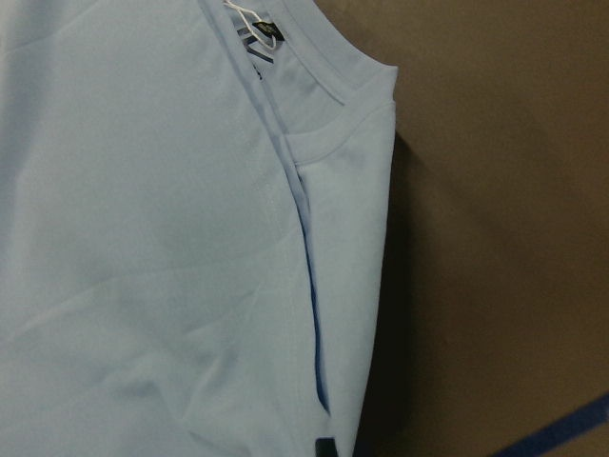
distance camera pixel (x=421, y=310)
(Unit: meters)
0.222 m or so.
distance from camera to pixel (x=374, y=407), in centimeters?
The camera is 22.4 cm from pixel (x=374, y=407).
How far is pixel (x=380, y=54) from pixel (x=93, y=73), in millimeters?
Around 188 mm, point to point.
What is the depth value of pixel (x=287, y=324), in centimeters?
Roughly 23.9 cm.
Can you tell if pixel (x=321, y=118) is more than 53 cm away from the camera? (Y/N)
N.
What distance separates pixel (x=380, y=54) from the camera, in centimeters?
It's roughly 24.2 cm from the lens.
